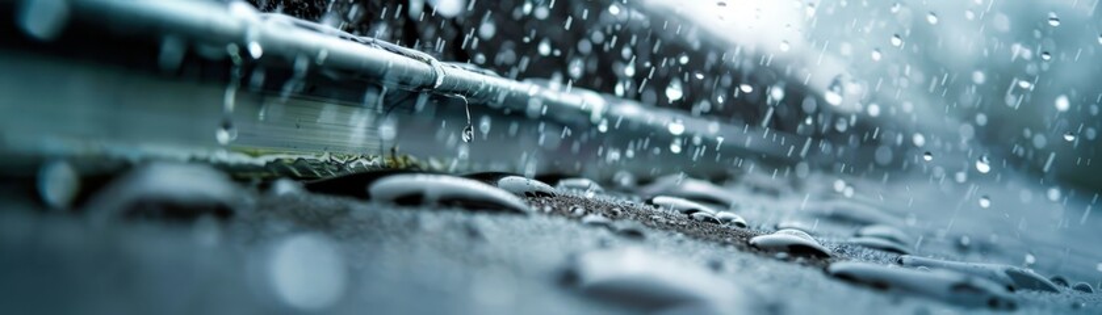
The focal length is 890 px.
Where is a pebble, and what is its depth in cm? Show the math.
Pixel: (988, 273)
Opposite edges: (900, 256), (1057, 288)
Span in the image = √((1057 − 900)² + (288 − 256)²) = 160 px
Physical span ≈ 4.5 cm
Distance = focal length × physical span ÷ span in the image = 890 × 4.5 ÷ 160 = 25.0 cm
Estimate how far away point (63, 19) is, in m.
0.166
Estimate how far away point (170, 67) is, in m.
0.189
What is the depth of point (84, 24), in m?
0.170
